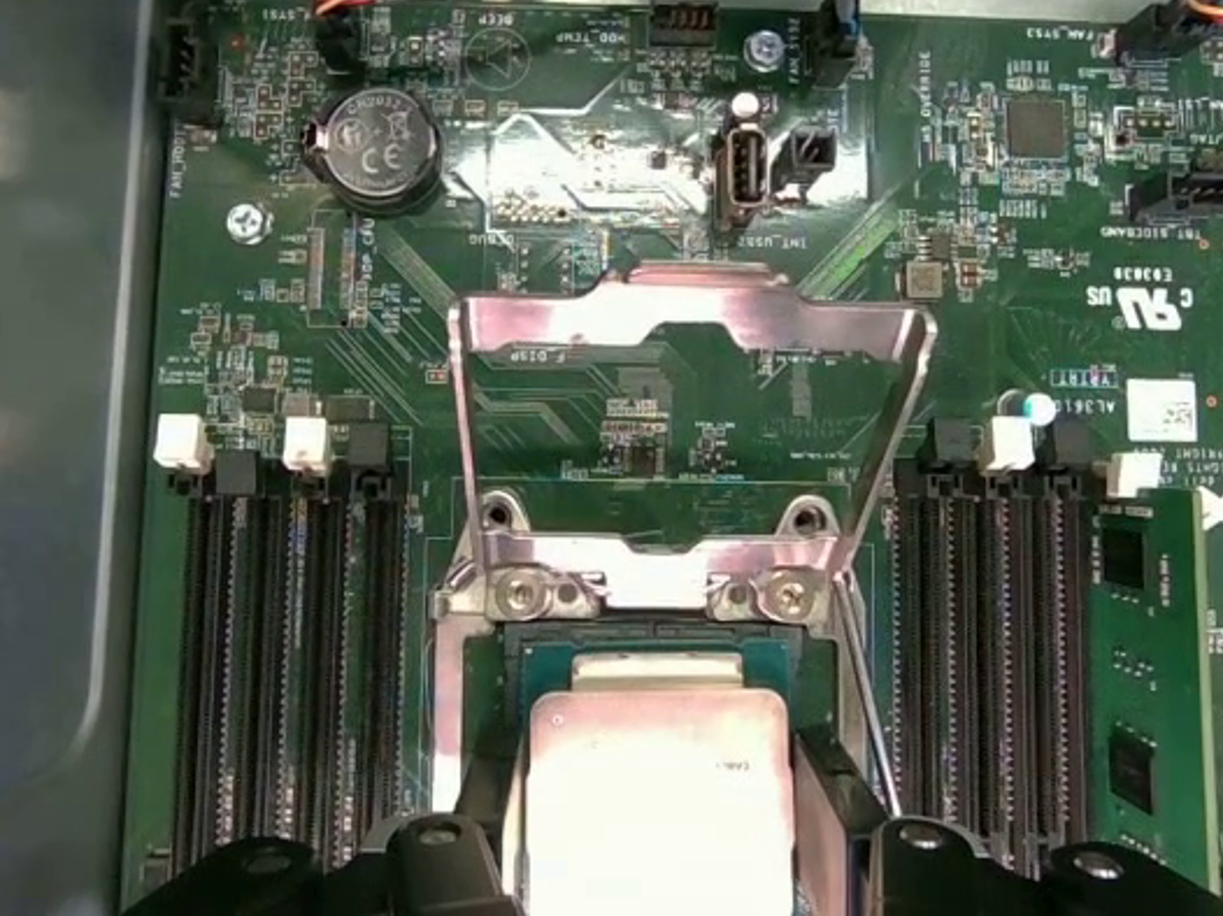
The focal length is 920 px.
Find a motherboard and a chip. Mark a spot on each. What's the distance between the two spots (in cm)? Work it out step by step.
Motherboard: at (1103, 554), depth ≈ 15.6 cm
Chip: at (1035, 119), depth ≈ 17.3 cm
Difference across the image ≈ 7.9 cm
Depth difference = 17.3 - 15.6 = 1.7 cm
Total distance = √(difference across the image² + depth difference²) = √(7.9² + 1.7²) = 8.1 cm
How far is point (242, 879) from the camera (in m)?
0.091
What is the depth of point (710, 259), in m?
0.169
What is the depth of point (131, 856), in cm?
15.4
